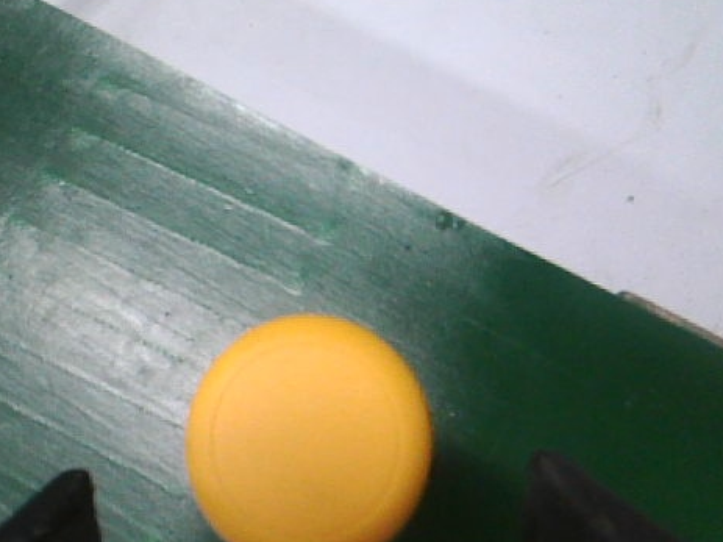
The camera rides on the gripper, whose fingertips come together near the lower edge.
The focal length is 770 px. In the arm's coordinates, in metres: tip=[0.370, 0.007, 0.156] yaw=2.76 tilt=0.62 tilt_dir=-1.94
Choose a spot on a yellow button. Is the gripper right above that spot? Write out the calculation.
Yellow button: at (311, 422)
Spot straight below the gripper: (324, 522)
Error right in the picture: about -0.002 m
Error up in the picture: about 0.014 m
Picture right, in the arm's axes = (cos(yaw), sin(yaw)) = (cos(2.76), sin(2.76)) = (-0.928, 0.372)
Picture up, in the arm's axes = (-sin(yaw), cos(yaw)) = (-0.372, -0.928)
Move = error right * picture right + error up * picture up = -0.002 * (-0.928, 0.372) + 0.014 * (-0.372, -0.928) = (-0.003, -0.014) m
Goal = tip + move = (0.370, 0.007) + (-0.003, -0.014) = (0.367, -0.007) m
Distance to move = sqrt((-0.003)^2 + (-0.014)^2) = 0.014 m
Lined up (within 0.02 m)? 0.014 < 0.02, so yes
